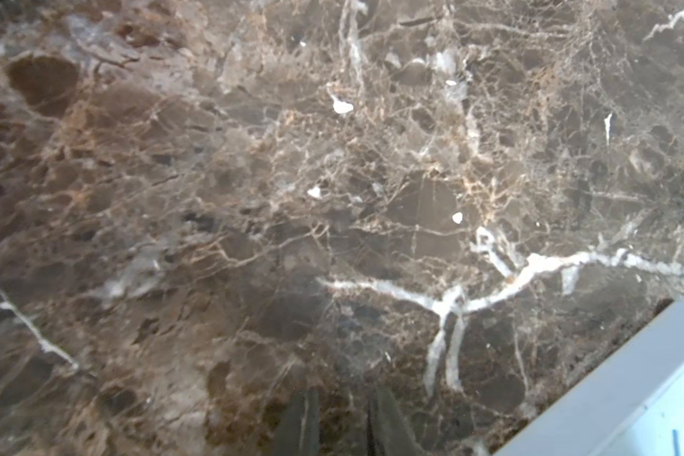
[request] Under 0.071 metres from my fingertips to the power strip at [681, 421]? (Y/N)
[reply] N
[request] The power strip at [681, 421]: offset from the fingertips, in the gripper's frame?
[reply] right: 0.106 metres / down: 0.020 metres / forward: 0.010 metres
